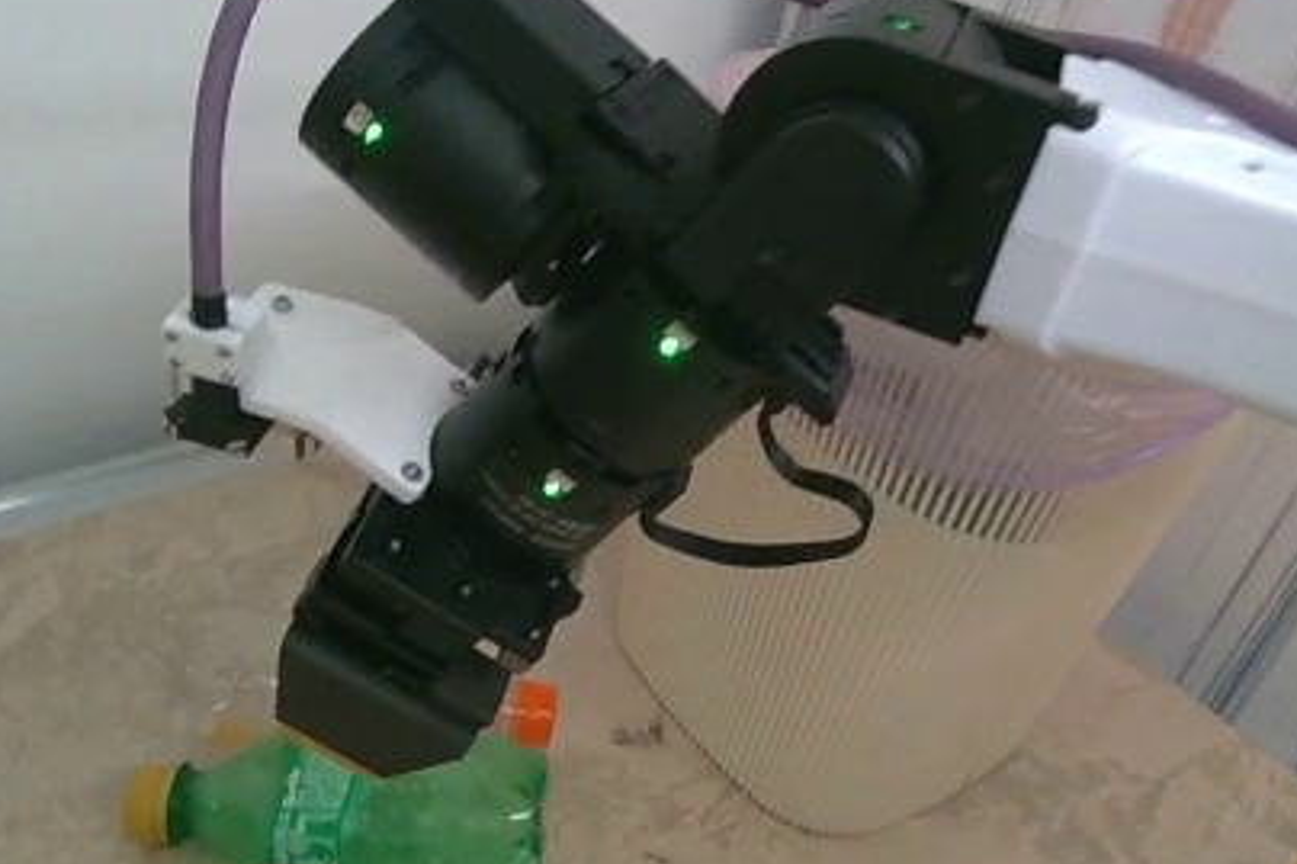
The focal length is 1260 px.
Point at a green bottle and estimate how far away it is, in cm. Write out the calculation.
Location: (451, 827)
Edges: (126, 812), (540, 812)
Span in pixels = 540 − 126 = 414 px
True span ≈ 15.9 cm
Distance from the camera = focal length × true span / span in pixels = 1260 × 15.9 / 414 = 48.4 cm
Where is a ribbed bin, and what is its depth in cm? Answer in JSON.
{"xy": [849, 688], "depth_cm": 54.7}
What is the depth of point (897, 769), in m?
0.581
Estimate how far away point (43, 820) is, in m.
0.492
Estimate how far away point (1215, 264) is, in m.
0.261
